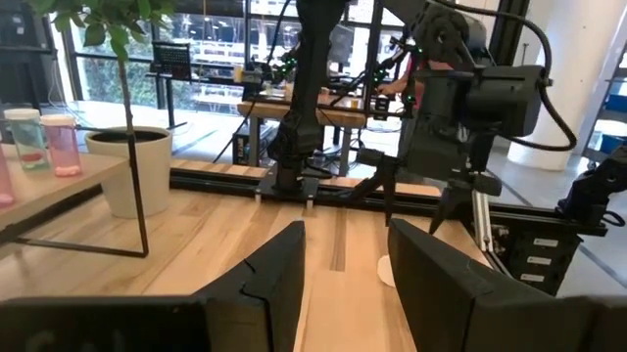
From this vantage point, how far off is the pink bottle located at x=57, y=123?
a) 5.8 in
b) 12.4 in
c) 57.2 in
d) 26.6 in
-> b) 12.4 in
